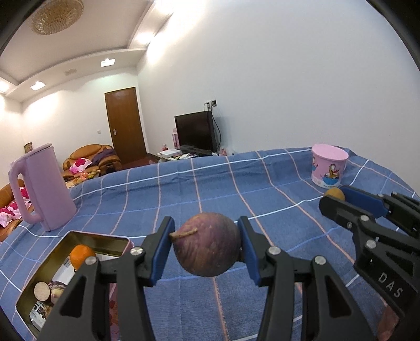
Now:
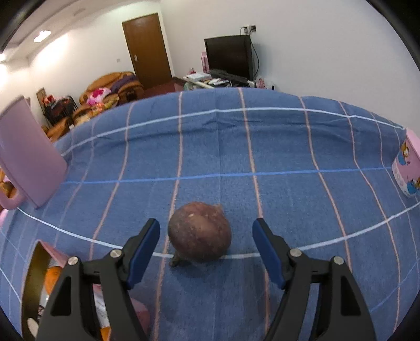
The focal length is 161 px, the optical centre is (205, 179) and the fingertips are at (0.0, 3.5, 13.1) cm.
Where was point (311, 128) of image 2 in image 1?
[233, 172]
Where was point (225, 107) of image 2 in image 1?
[182, 170]
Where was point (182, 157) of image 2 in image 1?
[161, 198]
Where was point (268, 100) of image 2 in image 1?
[206, 162]
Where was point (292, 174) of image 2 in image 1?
[221, 197]
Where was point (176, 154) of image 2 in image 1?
[157, 197]
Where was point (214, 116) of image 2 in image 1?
[177, 175]
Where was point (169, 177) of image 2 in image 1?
[154, 207]
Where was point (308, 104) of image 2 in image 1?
[232, 159]
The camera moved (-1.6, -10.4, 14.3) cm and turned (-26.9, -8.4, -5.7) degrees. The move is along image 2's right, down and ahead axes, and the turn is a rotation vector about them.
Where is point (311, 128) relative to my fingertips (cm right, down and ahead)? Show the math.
Same point in image 1: (233, 172)
Lens distortion: too large to triangulate
Depth ≈ 17.6 cm
Right of the camera ≈ 14.5 cm
Down from the camera ≈ -7.0 cm
From the fingertips = (right, down, depth) − fingertips = (14.5, -7.0, 17.6) − (0.0, 3.5, 13.1) = (14.5, -10.5, 4.5) cm
Would closing now pinch that exact spot? no
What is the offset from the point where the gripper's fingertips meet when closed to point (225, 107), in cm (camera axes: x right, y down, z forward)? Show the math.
Same point in image 1: (182, 170)
Lens distortion: too large to triangulate
Depth ≈ 19.6 cm
Right of the camera ≈ 2.6 cm
Down from the camera ≈ -9.5 cm
From the fingertips = (right, down, depth) − fingertips = (2.6, -9.5, 19.6) − (0.0, 3.5, 13.1) = (2.6, -13.0, 6.5) cm
Would closing now pinch that exact spot? no
